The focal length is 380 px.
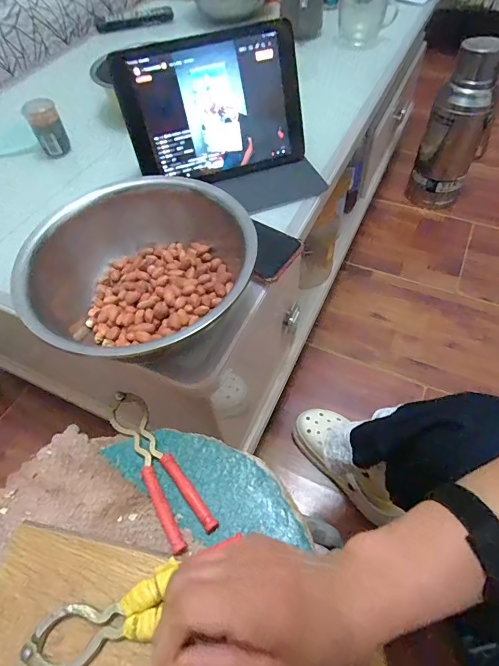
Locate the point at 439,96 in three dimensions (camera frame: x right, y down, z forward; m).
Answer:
(0.494, -0.613, 0.998)

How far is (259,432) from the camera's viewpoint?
766 mm

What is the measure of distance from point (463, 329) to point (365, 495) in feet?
1.669

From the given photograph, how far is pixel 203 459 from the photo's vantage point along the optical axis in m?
0.350

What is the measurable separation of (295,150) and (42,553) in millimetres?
568

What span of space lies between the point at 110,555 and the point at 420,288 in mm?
966

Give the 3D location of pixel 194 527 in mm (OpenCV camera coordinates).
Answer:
(-46, 161, 318)

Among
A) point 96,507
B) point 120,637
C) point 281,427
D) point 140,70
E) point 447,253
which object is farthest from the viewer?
point 447,253

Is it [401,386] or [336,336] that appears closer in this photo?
[401,386]

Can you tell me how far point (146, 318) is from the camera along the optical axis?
395mm

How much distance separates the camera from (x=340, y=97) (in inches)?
39.10

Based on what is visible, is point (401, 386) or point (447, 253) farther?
point (447, 253)

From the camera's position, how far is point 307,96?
1.012 meters

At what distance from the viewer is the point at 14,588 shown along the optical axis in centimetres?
29.1

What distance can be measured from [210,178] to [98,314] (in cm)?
27.0

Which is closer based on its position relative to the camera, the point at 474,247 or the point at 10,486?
the point at 10,486

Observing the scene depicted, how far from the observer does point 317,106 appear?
1032 mm

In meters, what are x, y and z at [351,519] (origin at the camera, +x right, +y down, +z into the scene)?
(0.191, 0.350, 0.720)

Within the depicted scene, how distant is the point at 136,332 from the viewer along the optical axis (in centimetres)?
38.8

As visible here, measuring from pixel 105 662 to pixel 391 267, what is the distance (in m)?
1.033

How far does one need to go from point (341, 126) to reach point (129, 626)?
46.03 inches

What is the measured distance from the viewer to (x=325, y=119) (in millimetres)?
1061

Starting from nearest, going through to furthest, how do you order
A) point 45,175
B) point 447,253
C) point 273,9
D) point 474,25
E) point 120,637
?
point 120,637
point 45,175
point 273,9
point 447,253
point 474,25
